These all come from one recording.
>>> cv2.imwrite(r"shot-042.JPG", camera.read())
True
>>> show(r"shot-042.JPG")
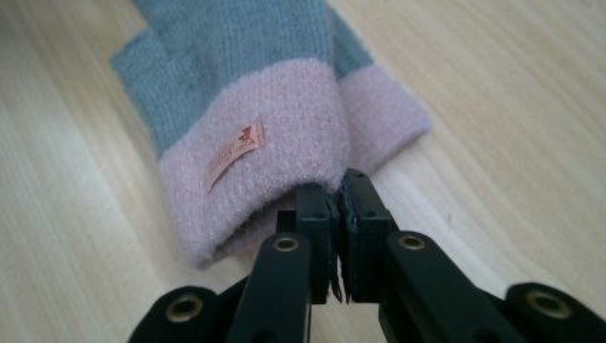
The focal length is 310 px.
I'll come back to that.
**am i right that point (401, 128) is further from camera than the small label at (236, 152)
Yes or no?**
Yes

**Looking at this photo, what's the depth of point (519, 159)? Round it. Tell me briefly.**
0.18 m.

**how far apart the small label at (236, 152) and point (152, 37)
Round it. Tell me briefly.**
Around 0.13 m.

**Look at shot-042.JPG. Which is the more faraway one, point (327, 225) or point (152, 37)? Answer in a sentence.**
The farther one is point (152, 37).

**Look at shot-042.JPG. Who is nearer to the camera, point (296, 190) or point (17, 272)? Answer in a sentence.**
Point (296, 190) sits closer.

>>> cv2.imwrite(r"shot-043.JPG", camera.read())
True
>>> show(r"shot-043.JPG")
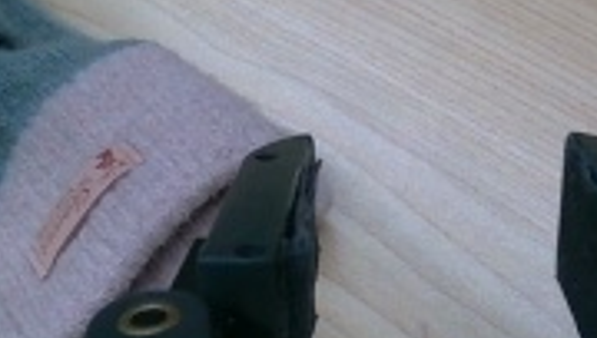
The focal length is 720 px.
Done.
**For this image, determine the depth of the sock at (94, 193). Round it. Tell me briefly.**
Close to 0.17 m.

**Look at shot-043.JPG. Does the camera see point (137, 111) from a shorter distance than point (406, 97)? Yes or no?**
Yes

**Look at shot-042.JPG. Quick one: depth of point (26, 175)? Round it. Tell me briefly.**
0.16 m, roughly.

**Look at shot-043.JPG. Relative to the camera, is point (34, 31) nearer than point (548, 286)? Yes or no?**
No

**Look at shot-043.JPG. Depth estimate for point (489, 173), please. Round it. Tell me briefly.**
0.19 m, roughly.

